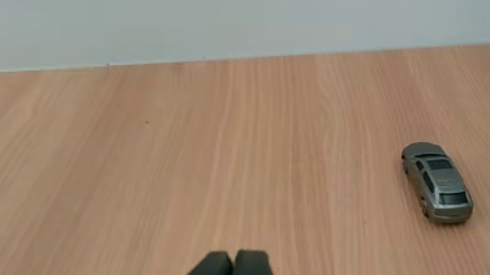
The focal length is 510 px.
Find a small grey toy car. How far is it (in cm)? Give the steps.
Position in the image: (438, 184)
Edges: (417, 191), (458, 173)
Apparent span = sqrt((458 - 417)^2 + (191 - 173)^2) = 45 px
Actual span: about 2.6 cm
Depth = focal length * actual span / apparent span = 510 * 2.6 / 45 = 29.5 cm
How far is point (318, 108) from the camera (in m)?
0.408
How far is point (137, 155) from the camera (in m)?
0.369
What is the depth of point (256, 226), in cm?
30.6
